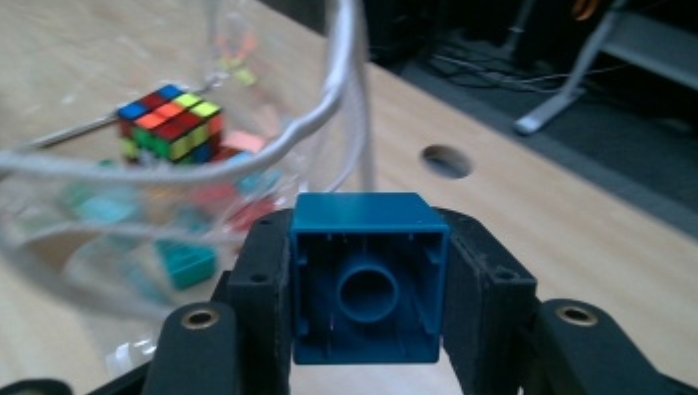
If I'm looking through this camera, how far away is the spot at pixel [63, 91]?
About 41 cm from the camera.

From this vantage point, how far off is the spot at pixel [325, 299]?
It's roughly 9 cm from the lens.

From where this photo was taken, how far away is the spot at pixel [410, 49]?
Maybe 190 cm.

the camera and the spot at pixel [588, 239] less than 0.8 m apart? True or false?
true

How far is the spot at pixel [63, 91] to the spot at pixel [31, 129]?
Roughly 6 cm.

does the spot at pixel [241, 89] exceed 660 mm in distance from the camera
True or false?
false

